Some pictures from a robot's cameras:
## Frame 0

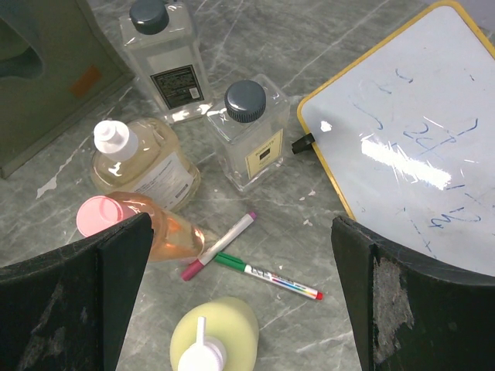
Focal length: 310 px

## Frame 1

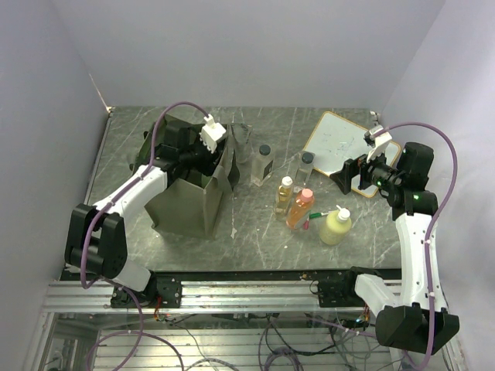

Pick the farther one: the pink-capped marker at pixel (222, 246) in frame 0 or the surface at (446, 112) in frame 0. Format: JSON {"answer": "pink-capped marker at pixel (222, 246) in frame 0"}
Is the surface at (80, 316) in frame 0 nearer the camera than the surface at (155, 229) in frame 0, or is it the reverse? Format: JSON {"answer": "surface at (80, 316) in frame 0"}
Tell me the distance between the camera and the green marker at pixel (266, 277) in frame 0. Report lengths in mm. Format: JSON {"answer_mm": 375}
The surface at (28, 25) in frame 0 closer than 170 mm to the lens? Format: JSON {"answer": false}
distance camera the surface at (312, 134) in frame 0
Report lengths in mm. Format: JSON {"answer_mm": 407}
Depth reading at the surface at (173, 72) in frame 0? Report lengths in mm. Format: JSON {"answer_mm": 350}
